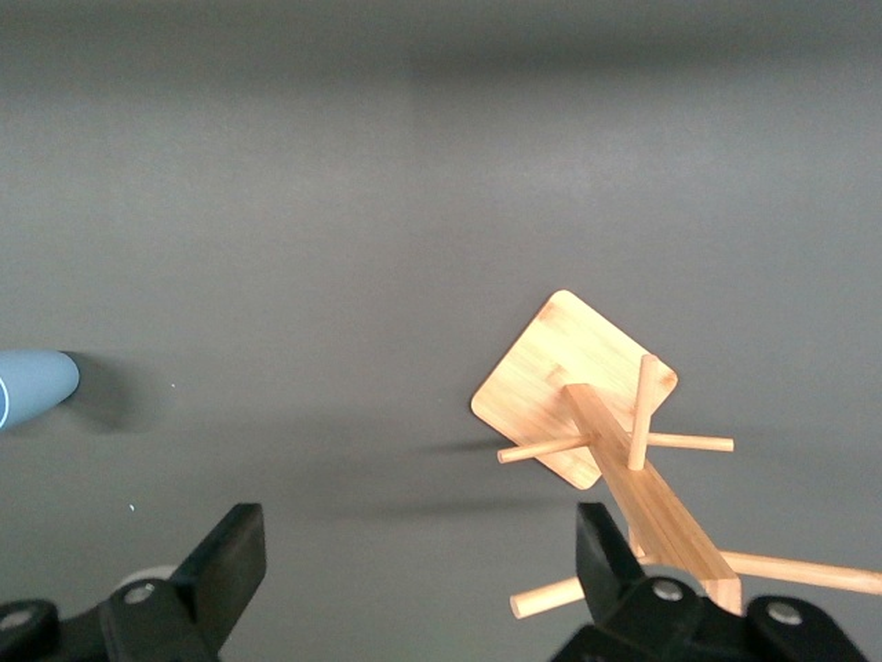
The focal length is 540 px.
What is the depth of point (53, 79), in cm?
54.1
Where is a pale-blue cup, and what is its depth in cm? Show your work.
Location: (37, 378)
Edge pixels: (39, 350), (39, 414)
Size in the image = 414 - 350 = 64 px
Actual size ≈ 6.7 cm
Depth = focal length · actual size / size in the image = 540 · 6.7 / 64 = 56.5 cm
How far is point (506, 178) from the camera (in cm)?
53.4
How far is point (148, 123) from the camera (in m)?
0.543
